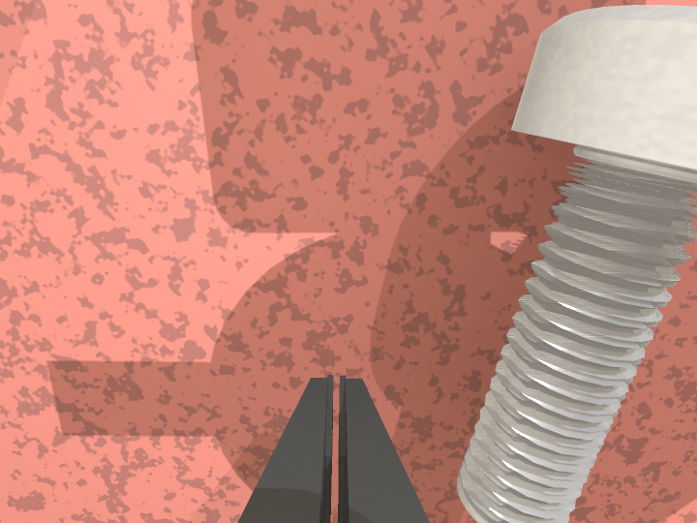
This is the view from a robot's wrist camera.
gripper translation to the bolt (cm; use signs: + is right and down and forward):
3.6, -3.0, -1.0
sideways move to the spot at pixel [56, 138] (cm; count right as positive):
-4.9
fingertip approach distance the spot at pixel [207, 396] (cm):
1.6
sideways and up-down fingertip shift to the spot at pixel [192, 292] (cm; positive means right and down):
-2.8, -1.5
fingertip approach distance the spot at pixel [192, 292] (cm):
1.6
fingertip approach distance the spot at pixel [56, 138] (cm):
1.6
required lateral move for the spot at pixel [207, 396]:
left
